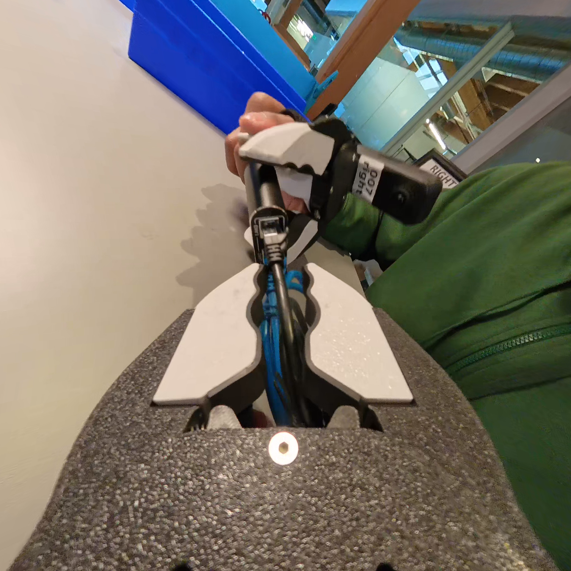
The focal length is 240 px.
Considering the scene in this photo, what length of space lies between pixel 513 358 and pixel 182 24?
0.522 metres

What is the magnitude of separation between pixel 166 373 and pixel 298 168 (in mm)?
149

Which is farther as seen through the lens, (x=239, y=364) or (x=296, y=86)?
(x=296, y=86)

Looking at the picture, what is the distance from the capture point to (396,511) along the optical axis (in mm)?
42

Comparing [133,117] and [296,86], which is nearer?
[133,117]

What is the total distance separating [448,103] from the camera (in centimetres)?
361.6

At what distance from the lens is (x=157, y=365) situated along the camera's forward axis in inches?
2.80

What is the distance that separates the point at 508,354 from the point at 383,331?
0.230 metres

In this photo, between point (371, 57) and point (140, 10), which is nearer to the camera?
point (140, 10)

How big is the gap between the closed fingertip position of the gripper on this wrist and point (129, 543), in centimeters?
12.0

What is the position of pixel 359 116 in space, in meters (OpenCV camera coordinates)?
(1.150, -2.631, 3.728)

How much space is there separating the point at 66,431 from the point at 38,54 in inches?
12.51

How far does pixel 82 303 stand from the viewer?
0.128m

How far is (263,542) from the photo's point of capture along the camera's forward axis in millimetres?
38

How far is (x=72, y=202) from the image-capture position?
0.514 feet

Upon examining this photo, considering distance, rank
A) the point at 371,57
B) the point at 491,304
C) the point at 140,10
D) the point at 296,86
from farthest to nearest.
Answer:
the point at 371,57 → the point at 296,86 → the point at 140,10 → the point at 491,304

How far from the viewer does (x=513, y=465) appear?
206 mm

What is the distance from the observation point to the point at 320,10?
4767 millimetres

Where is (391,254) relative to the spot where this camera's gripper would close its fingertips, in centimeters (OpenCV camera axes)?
(18.8, -4.5, 28.0)

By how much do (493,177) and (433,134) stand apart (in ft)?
15.207

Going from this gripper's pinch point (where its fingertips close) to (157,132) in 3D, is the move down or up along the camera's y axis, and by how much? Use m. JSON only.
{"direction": "up", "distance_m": 0.161}

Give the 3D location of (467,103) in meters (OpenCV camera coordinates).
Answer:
(2.733, -2.742, 3.600)

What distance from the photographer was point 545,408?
0.201 m

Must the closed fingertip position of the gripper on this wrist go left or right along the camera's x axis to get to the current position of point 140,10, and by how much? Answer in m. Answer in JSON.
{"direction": "left", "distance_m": 0.174}

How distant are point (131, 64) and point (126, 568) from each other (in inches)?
18.76

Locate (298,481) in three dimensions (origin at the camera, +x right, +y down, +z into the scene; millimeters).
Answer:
(2, 37, 45)

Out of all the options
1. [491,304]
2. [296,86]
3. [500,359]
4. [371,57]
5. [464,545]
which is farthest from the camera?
[371,57]
